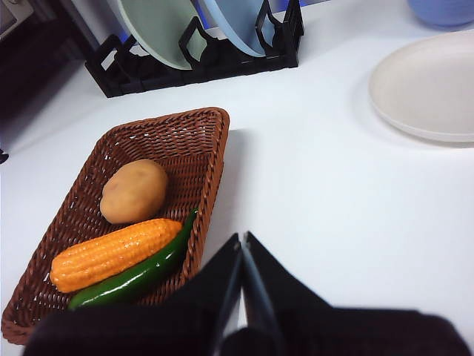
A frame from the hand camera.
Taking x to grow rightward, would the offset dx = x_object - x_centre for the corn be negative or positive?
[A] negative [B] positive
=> [A] negative
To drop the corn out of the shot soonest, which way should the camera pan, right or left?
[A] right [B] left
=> [A] right
